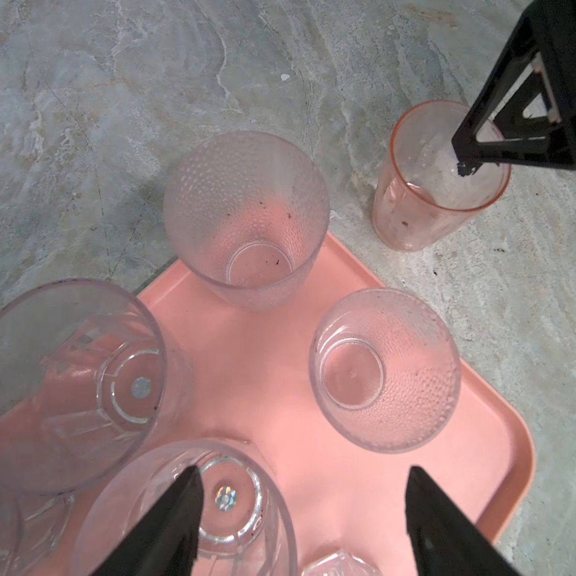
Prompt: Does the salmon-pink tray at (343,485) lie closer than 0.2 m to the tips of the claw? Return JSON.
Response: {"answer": true}

